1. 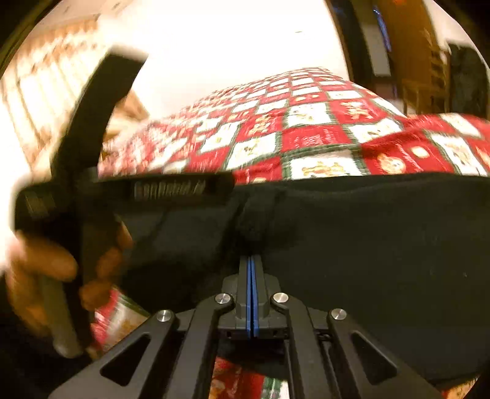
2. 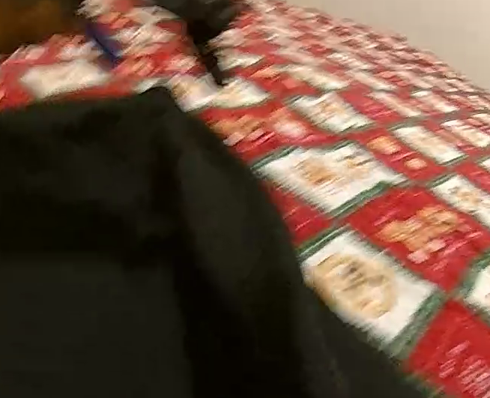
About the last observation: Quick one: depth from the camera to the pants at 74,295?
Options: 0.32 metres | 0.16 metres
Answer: 0.16 metres
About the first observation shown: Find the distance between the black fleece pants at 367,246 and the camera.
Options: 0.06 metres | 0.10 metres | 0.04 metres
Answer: 0.10 metres
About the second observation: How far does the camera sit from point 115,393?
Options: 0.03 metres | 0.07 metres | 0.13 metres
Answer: 0.13 metres
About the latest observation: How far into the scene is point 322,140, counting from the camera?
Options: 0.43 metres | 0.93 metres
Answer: 0.43 metres
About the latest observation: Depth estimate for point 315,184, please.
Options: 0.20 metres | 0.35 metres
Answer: 0.35 metres
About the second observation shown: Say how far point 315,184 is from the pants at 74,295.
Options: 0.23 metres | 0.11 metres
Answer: 0.23 metres
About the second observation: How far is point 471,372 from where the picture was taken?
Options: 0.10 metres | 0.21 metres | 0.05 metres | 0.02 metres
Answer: 0.21 metres
